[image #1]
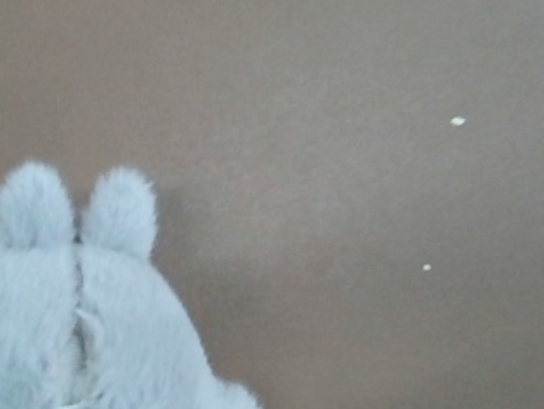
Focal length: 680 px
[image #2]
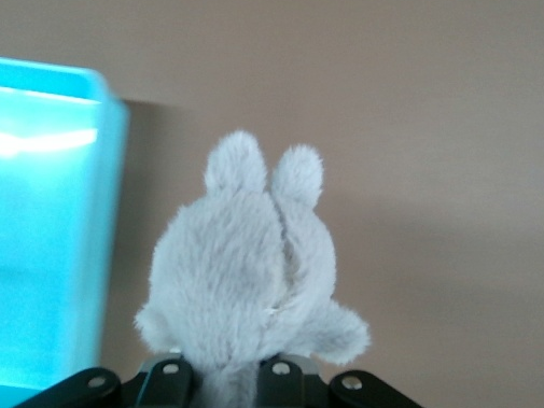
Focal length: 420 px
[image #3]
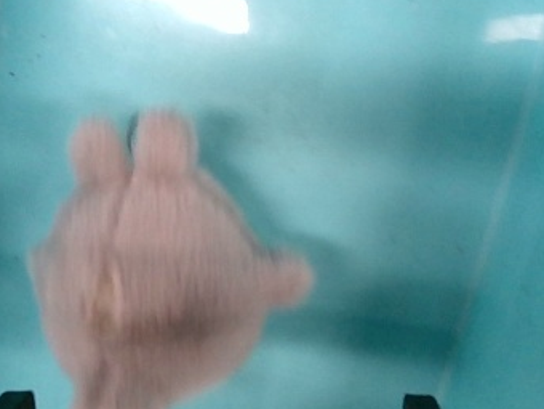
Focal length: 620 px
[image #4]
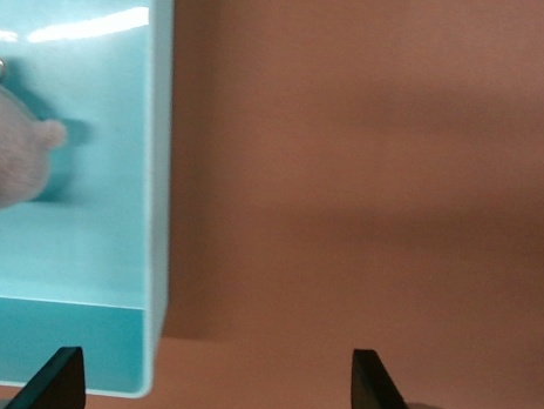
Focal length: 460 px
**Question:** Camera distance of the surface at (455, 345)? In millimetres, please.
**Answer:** 425 millimetres.

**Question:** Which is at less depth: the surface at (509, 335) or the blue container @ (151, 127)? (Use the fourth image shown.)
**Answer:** The blue container @ (151, 127).

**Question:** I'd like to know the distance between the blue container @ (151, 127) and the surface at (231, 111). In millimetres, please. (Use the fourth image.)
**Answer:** 105 millimetres.

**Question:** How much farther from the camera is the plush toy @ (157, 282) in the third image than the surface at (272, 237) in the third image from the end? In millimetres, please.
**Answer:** 74 millimetres.

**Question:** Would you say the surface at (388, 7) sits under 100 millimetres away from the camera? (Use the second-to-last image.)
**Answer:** No.

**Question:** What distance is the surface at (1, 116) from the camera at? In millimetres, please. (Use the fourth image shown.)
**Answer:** 313 millimetres.

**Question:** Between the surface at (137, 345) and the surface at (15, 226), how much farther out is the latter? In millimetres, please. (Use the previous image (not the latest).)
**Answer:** 63 millimetres.

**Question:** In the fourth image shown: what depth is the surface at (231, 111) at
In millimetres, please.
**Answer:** 354 millimetres.

